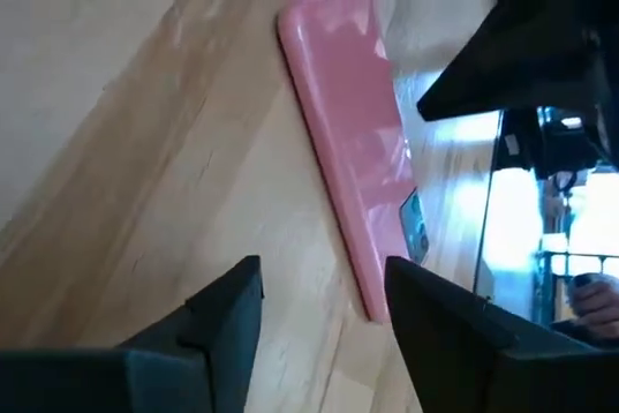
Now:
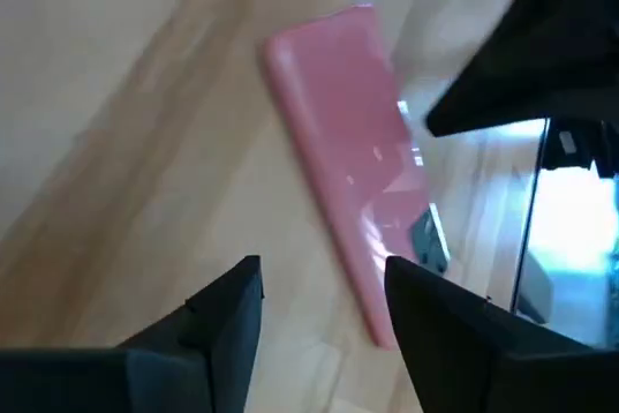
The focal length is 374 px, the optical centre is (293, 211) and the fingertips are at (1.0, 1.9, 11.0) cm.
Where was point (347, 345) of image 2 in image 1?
[344, 319]
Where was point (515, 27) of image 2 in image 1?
[501, 24]
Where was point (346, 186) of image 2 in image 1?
[350, 172]
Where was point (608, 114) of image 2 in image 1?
[574, 106]
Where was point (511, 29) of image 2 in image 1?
[497, 26]
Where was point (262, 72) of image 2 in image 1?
[278, 42]
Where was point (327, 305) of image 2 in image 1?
[328, 279]
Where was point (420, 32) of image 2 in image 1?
[402, 28]
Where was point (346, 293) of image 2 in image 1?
[345, 268]
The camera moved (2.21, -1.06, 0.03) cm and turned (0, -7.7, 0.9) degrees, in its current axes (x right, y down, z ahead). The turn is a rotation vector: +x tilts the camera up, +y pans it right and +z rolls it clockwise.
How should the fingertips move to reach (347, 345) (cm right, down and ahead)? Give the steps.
In image 1: (344, 319)
Lens distortion: small
Corrected for the turn = (344, 319) rotated by (0, 7.7, -0.9) degrees = (398, 321)
Parallax in x = 398 − 347 = 51 px
Pixels from centre = 398 − 293 = 105 px
Depth = (focal length × move right − pixels from centre × move ahead) ÷ parallax = (374 × 2.21 − 105 × 0.03) ÷ 51 = (826.54 − 3.15) ÷ 51 = 823.39 ÷ 51 = 16.1 cm
Right of the camera = (x − centre x) × depth ÷ focal length = (347 − 293) × 16.1 ÷ 374 = 2.3 cm
Down from the camera = (y − centre y) × depth ÷ focal length = (345 − 211) × 16.1 ÷ 374 = 5.8 cm
Offset = (right, down, depth) − fingertips = (2.3, 5.8, 16.1) − (1.0, 1.9, 11.0) = (1.3, 3.9, 5.1) cm
Between the fingers? no
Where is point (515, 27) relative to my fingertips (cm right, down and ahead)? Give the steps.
In image 1: (501, 24)
Lens distortion: small
Corrected for the turn = (501, 24) rotated by (0, 7.7, -0.9) degrees = (569, 3)
Parallax in x = 569 − 515 = 54 px
Pixels from centre = 569 − 293 = 276 px
Depth = (focal length × move right − pixels from centre × move ahead) ÷ parallax = (374 × 2.21 − 276 × 0.03) ÷ 54 = (826.54 − 8.28) ÷ 54 = 818.26 ÷ 54 = 15.2 cm
Right of the camera ≈ 9.2 cm
Down from the camera ≈ -7.6 cm
Offset = (right, down, depth) − fingertips = (9.2, -7.6, 15.2) − (1.0, 1.9, 11.0) = (8.2, -9.5, 4.2) cm
Between the fingers? no
